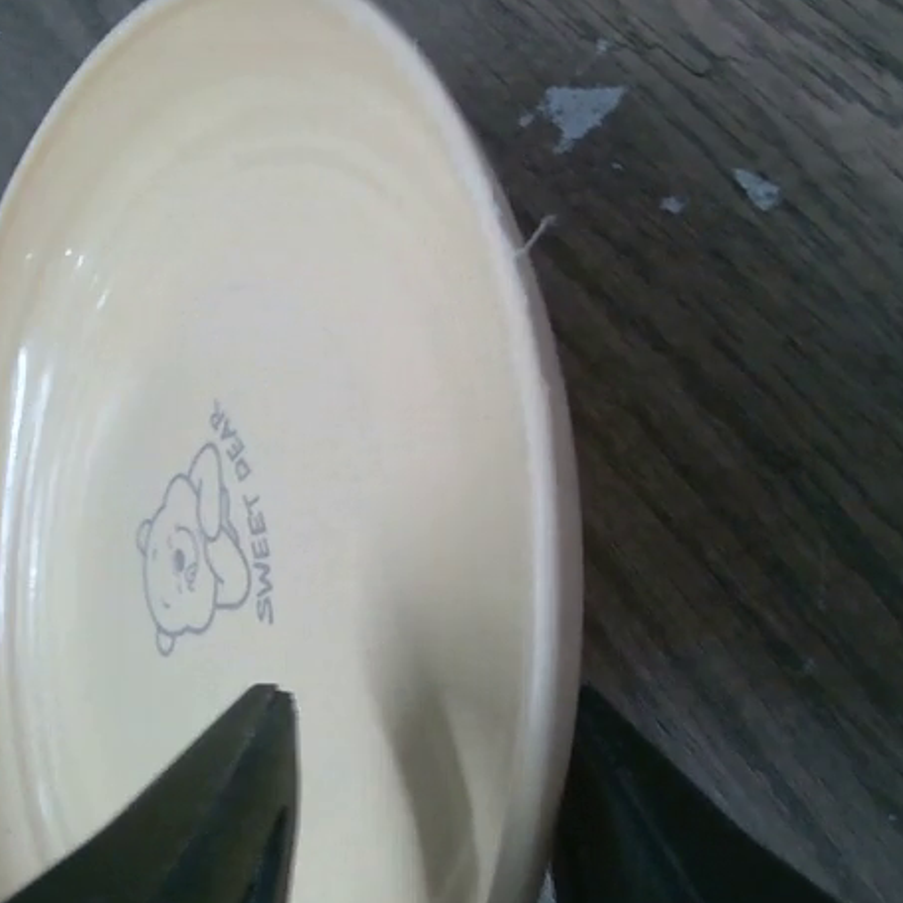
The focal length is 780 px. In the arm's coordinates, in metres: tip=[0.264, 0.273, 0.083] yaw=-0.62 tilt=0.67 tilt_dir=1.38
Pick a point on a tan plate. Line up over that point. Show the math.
Tan plate: at (248, 442)
Where the gripper would land: (444, 719)
Error right in the picture ≈ -0.043 m
Error up in the picture ≈ 0.043 m
Picture right, in the arm's axes = (cos(yaw), sin(yaw)) = (cos(-0.62), sin(-0.62)) = (0.814, -0.581)
Picture up, in the arm's axes = (-sin(yaw), cos(yaw)) = (0.581, 0.814)
Move = error right × picture right + error up × picture up = -0.043 × (0.814, -0.581) + 0.043 × (0.581, 0.814) = (-0.010, 0.060) m
New position = tip + move = (0.264, 0.273) + (-0.010, 0.060) = (0.254, 0.333) m
Length of the move = √((-0.010)² + 0.060²) = 0.061 m
Already lined up (within 0.02 m)? 0.061 ≥ 0.02, so no
